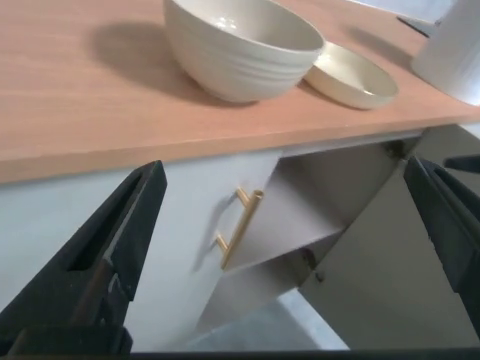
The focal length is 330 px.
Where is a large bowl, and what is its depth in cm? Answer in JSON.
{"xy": [247, 46], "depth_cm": 23.0}
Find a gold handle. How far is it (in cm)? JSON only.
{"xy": [249, 201], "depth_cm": 35.4}
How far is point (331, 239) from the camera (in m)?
0.819
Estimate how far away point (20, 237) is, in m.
0.217
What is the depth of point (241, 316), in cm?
82.7
